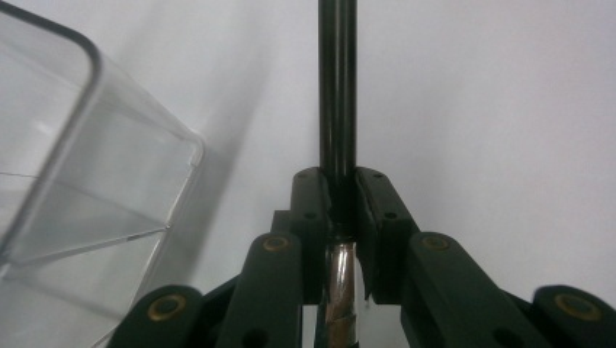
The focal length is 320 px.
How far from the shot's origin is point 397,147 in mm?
153

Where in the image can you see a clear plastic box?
[74, 166]

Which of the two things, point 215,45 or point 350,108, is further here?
point 215,45

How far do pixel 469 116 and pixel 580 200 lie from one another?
0.240 feet

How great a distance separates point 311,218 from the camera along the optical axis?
0.251 ft

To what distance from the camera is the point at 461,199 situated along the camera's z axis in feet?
0.505

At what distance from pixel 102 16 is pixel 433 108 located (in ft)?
0.532

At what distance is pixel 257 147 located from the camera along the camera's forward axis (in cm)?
14.5

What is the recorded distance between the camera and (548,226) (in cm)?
15.8

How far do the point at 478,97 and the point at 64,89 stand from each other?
19.6 cm

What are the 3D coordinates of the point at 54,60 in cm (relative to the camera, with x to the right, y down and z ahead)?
(-11.1, -5.0, 13.7)

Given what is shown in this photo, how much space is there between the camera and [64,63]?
0.138 meters

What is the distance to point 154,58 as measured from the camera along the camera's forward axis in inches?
5.64

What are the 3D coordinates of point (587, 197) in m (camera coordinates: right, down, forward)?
(0.145, 0.013, 0.162)

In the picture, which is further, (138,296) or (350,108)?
(138,296)

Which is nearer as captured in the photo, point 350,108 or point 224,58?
point 350,108

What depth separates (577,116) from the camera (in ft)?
0.543

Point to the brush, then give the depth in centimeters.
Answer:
[337, 87], 8.0 centimeters

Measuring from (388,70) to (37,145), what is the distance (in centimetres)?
16.3
